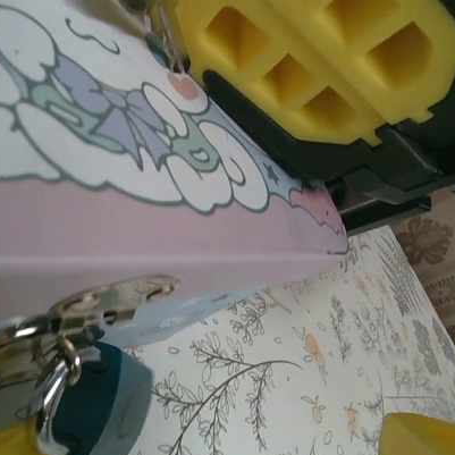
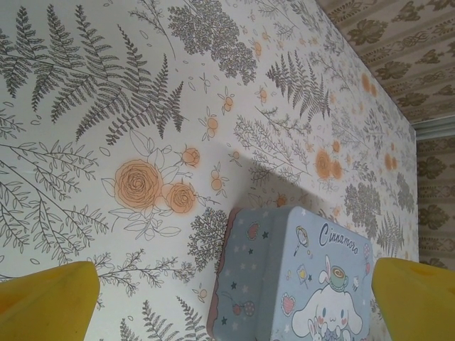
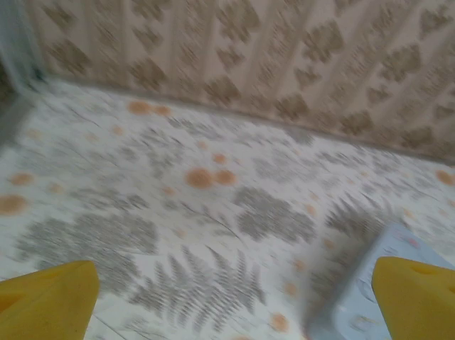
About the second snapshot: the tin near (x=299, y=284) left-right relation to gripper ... Right
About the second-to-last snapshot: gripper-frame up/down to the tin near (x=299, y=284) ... Down by 0.110 metres
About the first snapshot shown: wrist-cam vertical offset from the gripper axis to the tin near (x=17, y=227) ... Up by 0.056 metres
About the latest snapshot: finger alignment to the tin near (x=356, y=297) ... Right by 0.126 metres / down by 0.168 metres
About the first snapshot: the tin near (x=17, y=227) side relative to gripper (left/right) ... Left
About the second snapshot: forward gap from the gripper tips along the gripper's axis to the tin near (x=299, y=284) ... 0.093 metres
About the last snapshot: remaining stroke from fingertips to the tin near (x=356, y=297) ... 0.127 metres
